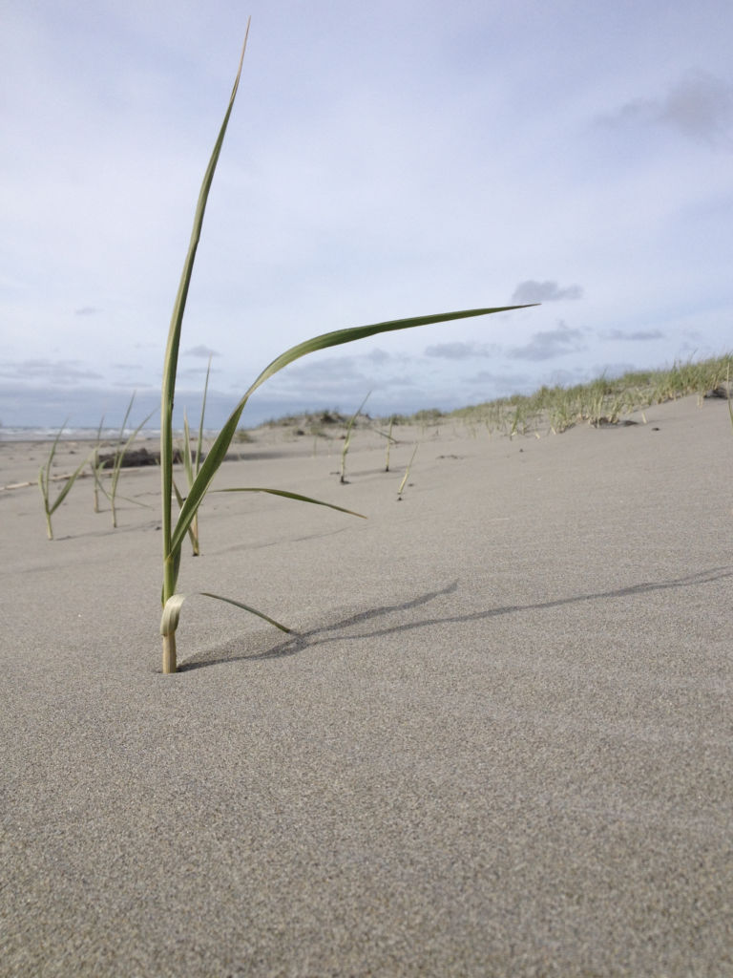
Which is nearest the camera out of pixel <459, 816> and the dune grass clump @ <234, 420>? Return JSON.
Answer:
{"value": "pixel <459, 816>"}
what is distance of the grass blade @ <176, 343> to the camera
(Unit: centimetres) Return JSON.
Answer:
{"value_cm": 51.8}
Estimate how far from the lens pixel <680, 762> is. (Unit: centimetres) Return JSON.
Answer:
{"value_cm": 38.1}
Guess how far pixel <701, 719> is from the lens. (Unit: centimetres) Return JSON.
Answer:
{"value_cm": 41.0}
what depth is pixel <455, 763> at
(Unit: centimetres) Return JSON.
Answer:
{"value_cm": 39.7}
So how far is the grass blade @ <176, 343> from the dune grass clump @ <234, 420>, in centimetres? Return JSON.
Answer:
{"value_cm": 6.6}
